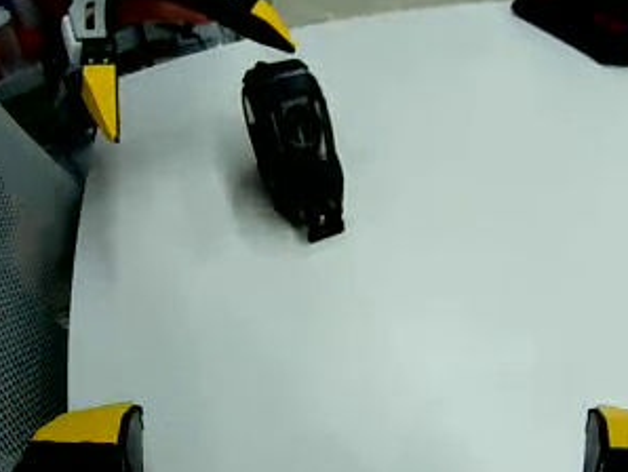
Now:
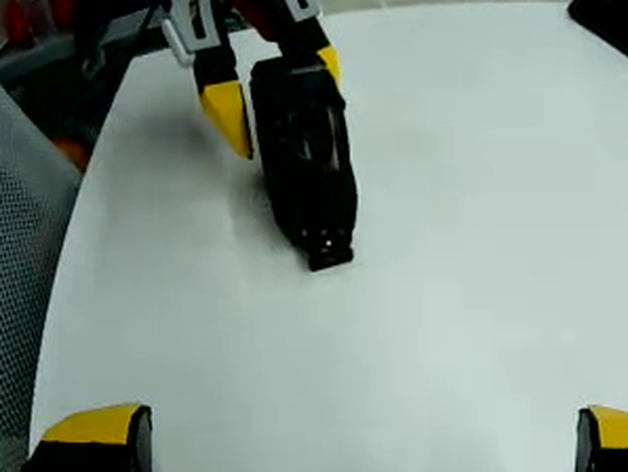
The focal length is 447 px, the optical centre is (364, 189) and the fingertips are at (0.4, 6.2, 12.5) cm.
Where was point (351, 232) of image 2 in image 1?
[341, 208]
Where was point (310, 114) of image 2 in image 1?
[301, 108]
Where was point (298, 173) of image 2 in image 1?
[291, 163]
